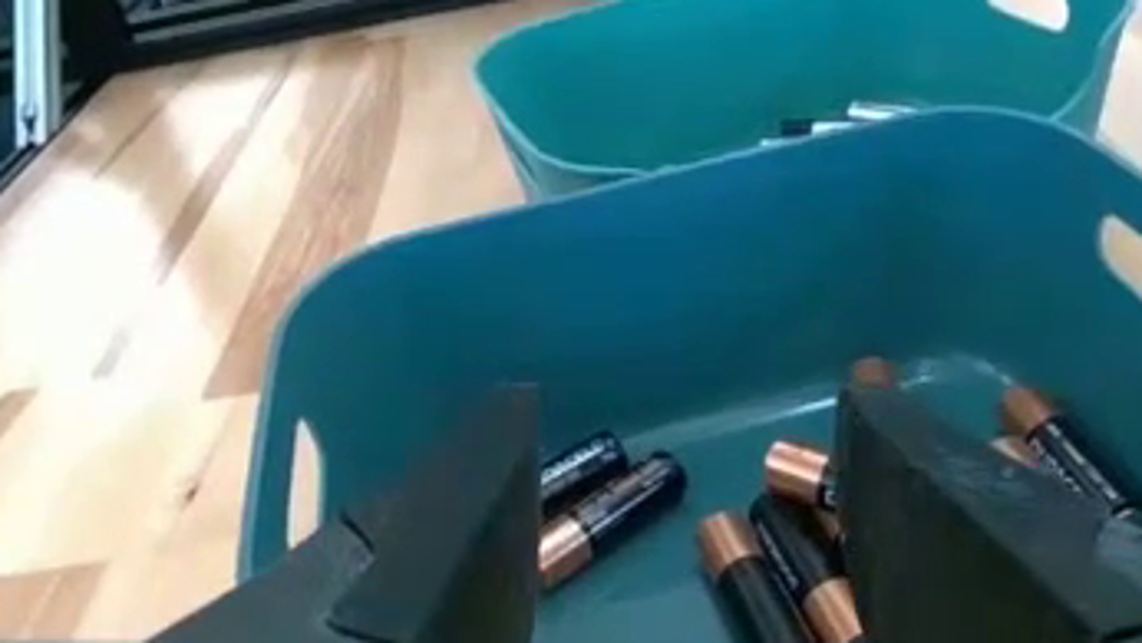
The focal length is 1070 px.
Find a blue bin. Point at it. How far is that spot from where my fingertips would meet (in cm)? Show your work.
Where the fingertips would meet: pixel (683, 440), depth ≈ 10.9 cm
Blue bin: pixel (899, 14), depth ≈ 43.5 cm
Forward = object depth - fingertip depth = 43.5 - 10.9 = 32.6 cm
Right of the fingertips ≈ 12.0 cm
Down from the fingertips ≈ -11.7 cm
Distance = √(forward² + right² + down²) = √(32.6² + 12.0² + (-11.7)²) = 36.7 cm
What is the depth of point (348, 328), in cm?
27.7
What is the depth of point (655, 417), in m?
0.313
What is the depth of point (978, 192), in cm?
28.6
